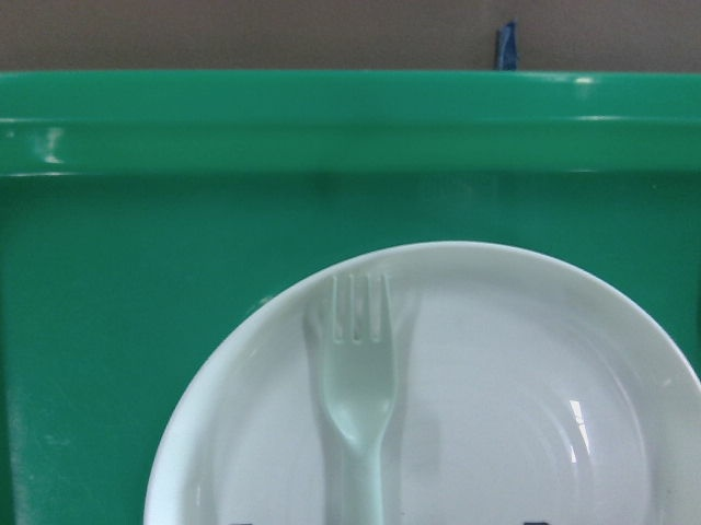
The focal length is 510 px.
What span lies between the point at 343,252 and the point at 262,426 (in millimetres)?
64

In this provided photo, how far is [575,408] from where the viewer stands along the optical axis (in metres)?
0.176

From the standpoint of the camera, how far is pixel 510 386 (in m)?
0.173

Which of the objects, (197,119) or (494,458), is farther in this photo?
(494,458)

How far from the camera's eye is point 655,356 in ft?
0.554

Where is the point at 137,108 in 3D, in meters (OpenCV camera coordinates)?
(-0.056, -0.041, 0.134)

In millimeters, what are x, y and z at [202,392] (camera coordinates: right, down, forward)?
(-47, 40, 160)

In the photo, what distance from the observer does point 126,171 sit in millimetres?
164

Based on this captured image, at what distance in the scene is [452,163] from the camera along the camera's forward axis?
166 millimetres

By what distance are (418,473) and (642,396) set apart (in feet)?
0.265

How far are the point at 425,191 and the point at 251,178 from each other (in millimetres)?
58

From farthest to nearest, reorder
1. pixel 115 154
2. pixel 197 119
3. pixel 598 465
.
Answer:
pixel 598 465 > pixel 115 154 > pixel 197 119

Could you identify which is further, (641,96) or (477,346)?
(477,346)

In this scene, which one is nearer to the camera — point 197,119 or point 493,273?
point 197,119

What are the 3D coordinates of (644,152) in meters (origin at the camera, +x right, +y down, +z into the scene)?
(0.096, -0.037, 0.165)

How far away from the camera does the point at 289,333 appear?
0.164 metres

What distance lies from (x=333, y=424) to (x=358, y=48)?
0.124 meters

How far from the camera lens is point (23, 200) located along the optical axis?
0.538 ft

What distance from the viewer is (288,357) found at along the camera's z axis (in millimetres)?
166

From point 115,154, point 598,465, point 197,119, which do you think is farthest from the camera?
point 598,465

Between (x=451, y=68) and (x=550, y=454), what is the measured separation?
136 millimetres

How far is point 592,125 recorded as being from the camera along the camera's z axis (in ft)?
0.481
